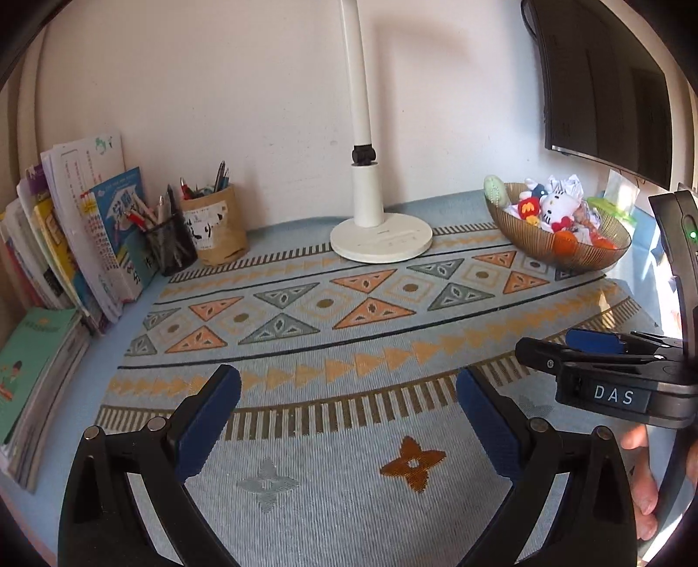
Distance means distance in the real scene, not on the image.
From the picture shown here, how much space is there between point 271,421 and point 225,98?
0.48 metres

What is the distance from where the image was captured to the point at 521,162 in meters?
0.45

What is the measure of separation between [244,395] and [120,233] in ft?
1.17

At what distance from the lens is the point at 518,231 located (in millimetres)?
286

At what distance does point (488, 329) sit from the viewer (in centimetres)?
23.8

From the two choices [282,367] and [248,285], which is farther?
[248,285]

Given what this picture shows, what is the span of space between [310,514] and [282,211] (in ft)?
1.50

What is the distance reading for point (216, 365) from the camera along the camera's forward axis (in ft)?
0.78

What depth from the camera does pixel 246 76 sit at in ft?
1.04

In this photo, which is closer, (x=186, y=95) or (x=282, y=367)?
(x=282, y=367)

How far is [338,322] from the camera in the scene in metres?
0.27

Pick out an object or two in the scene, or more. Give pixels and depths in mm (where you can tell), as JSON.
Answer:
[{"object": "dark monitor", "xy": [607, 87]}, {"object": "black mesh pen cup", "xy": [170, 244]}, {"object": "white desk lamp", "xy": [380, 238], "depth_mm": 383}, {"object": "amber ribbed bowl", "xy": [563, 249], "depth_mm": 238}, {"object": "paper pen holder", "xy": [216, 227], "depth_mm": 374}, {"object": "patterned mat", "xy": [349, 305], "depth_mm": 293}]

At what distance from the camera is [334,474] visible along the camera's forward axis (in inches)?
5.86

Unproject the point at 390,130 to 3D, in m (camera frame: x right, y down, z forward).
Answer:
(0.078, -0.282, 0.408)

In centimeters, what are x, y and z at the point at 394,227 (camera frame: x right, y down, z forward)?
(7.7, -10.1, 41.3)

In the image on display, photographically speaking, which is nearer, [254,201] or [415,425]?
[415,425]

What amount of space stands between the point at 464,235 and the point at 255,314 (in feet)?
1.12

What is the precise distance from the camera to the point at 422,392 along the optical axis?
7.68 inches
